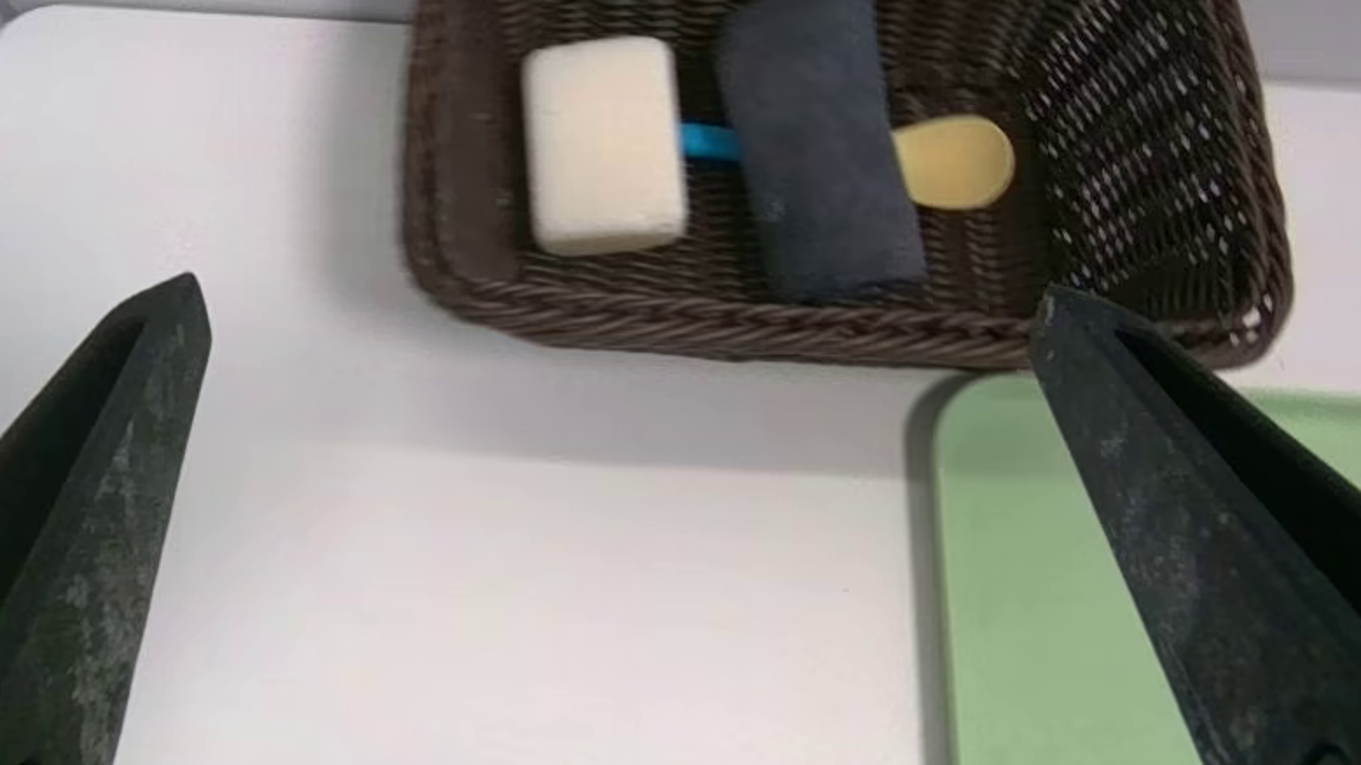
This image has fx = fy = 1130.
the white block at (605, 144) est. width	6.4 centimeters
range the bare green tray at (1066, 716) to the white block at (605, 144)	27.7 centimeters
